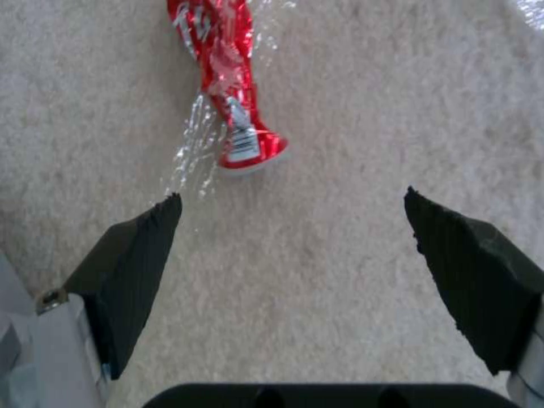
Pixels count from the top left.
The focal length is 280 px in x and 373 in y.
Is distance camera to point (409,176) smaller than 13 inches? Return a boolean.
true

What's the z-distance of point (263,17) from the camera? Round it. Tell me briefly.
The z-distance from the camera to point (263,17) is 9 inches.

distance from camera to point (236,301)? Round it. Answer in a sentence.
Seen from the camera, point (236,301) lies at a depth of 9 inches.

I want to know how far point (228,287) is from the camera. Round it. Tell me briefly.
The depth of point (228,287) is 9 inches.

Estimate the camera's range to point (298,352). Round it. Tell me briefly.
Looking through the camera, point (298,352) is about 9 inches away.

